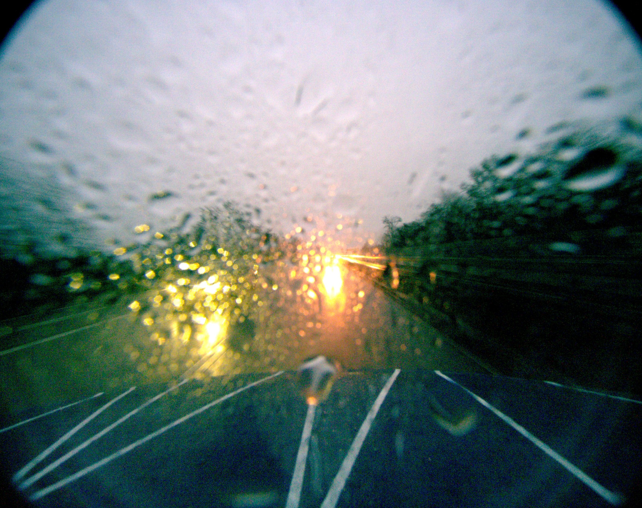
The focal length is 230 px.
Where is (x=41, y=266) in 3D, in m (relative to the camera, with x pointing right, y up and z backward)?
(-12.44, -0.45, -9.99)

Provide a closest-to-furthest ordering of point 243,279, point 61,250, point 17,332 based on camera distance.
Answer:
point 17,332 → point 243,279 → point 61,250

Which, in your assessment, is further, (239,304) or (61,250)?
(61,250)

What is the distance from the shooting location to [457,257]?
34.0 metres

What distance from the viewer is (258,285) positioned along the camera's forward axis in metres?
11.4

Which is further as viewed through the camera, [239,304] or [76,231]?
[76,231]

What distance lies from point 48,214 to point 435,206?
149ft

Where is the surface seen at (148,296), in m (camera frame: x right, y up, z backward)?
(-8.07, -1.87, -10.49)

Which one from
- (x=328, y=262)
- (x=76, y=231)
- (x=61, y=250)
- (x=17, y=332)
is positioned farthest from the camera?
(x=328, y=262)

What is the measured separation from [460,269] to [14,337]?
1103cm

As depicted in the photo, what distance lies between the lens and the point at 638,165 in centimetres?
1621

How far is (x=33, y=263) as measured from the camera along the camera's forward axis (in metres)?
9.69

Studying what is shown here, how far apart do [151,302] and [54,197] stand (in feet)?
26.2

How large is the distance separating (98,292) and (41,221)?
460cm

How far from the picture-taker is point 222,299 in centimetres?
735

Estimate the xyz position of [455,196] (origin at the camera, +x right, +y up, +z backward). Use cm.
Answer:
(2171, 969, -3661)

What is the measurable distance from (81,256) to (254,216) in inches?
1013

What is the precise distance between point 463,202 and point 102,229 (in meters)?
44.1

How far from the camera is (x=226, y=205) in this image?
29991 mm

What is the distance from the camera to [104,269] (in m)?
12.8

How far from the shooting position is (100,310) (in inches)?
311

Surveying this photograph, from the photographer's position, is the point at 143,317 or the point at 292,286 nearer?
the point at 143,317

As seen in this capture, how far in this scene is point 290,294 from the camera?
9.92 m
